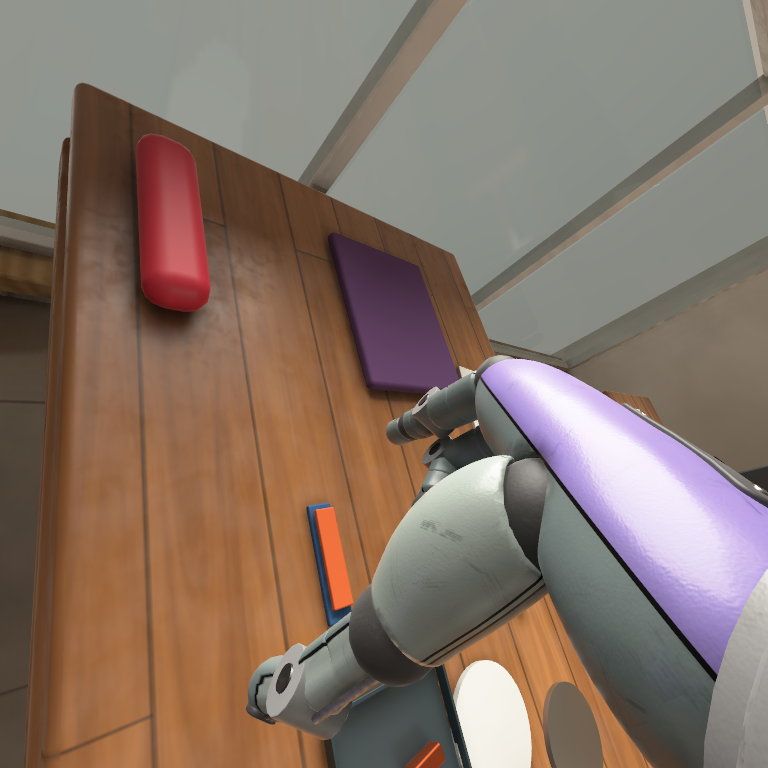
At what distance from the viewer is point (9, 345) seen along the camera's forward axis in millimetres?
1025

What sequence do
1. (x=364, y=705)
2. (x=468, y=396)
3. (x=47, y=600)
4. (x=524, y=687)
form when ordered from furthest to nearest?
(x=524, y=687) > (x=364, y=705) > (x=47, y=600) > (x=468, y=396)

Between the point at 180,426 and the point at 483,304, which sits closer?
the point at 180,426

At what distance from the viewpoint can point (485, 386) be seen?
11.5 cm

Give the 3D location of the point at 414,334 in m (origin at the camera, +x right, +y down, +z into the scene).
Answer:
(0.058, -0.093, 0.777)

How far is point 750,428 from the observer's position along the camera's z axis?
2176mm

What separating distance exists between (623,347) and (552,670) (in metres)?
2.486

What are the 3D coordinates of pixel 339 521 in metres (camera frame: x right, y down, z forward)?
(-0.056, 0.171, 0.513)

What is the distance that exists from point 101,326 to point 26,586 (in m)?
0.777

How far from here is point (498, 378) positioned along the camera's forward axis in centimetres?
11.2

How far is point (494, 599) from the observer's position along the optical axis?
0.077 m

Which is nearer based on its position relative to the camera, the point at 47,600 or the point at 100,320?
the point at 47,600

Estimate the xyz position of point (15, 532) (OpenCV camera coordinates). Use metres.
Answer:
(-0.788, 0.317, 0.879)

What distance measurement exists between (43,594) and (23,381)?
2.937 feet

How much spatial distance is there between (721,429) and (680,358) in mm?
446

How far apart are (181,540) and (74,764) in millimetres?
158

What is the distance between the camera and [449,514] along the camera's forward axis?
0.082 metres

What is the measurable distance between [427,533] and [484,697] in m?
0.582

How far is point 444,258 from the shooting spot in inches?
42.40

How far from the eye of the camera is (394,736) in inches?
17.05

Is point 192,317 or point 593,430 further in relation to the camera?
point 192,317

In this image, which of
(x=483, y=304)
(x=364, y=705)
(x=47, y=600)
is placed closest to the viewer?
(x=47, y=600)

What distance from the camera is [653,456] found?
0.067 metres
